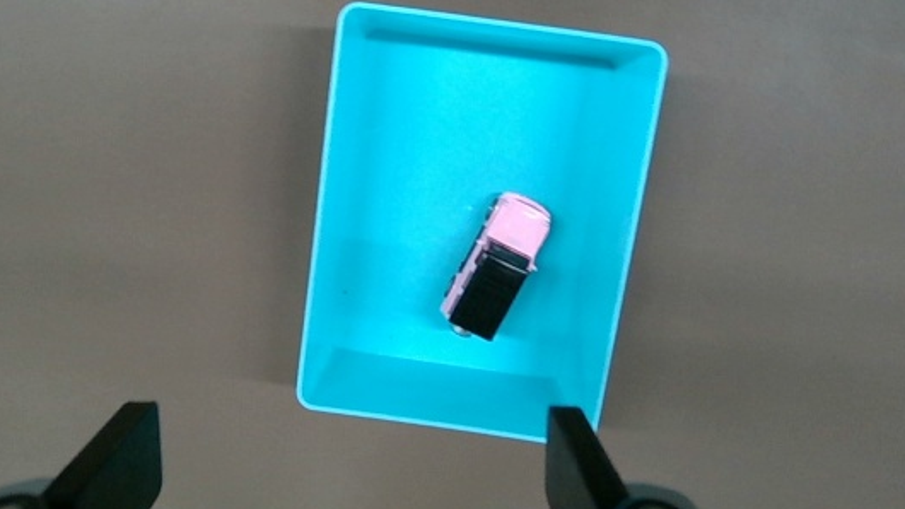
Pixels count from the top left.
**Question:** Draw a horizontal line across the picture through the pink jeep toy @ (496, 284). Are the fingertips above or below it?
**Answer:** below

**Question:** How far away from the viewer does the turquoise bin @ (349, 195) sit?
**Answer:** roughly 59.9 centimetres

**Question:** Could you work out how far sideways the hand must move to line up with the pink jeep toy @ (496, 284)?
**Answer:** right by 9.3 centimetres

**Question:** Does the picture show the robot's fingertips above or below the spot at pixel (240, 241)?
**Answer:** below

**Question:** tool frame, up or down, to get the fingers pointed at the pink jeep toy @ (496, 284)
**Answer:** down

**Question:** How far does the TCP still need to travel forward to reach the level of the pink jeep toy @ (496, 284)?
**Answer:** roughly 39.1 centimetres

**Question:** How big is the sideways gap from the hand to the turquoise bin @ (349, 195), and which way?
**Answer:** left by 3.4 centimetres

